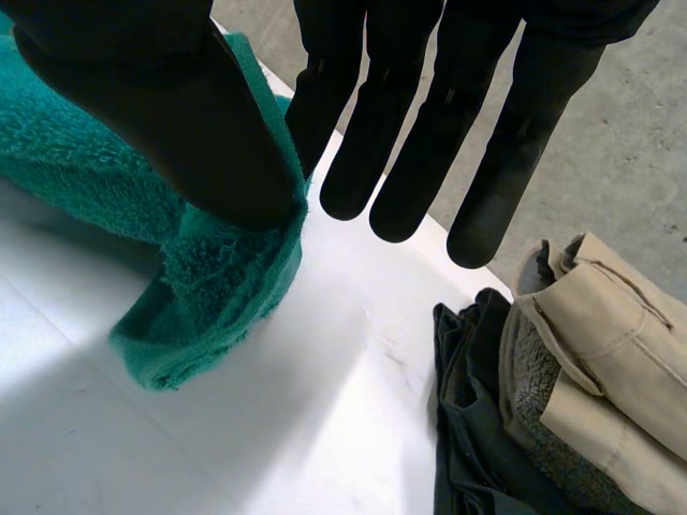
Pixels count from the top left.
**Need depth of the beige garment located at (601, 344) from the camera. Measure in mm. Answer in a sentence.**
Its depth is about 187 mm.

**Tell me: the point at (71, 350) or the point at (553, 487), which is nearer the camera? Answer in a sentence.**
That would be the point at (71, 350).

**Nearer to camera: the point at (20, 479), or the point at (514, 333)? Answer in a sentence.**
The closer one is the point at (20, 479).

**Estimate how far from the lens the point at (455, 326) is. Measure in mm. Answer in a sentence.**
Its depth is about 352 mm.

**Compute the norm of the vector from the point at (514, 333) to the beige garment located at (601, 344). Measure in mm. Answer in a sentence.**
It comes to 132 mm.

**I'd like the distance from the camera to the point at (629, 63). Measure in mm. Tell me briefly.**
510 mm from the camera.

